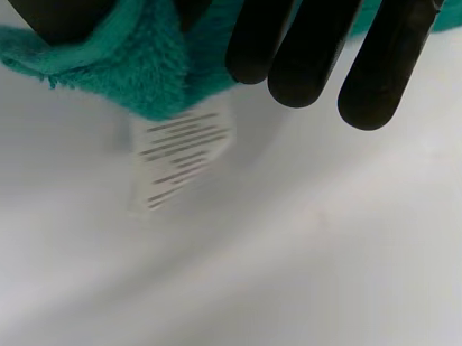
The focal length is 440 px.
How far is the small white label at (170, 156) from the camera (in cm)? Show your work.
True size ≈ 4.2 cm
Edges: (132, 166), (233, 140)
Size in the image = √((233 - 132)² + (166 - 140)²) = 104 px
Depth = focal length × true size / size in the image = 440 × 4.2 / 104 = 17.8 cm
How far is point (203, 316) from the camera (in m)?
0.18
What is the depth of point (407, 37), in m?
0.12
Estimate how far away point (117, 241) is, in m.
0.17
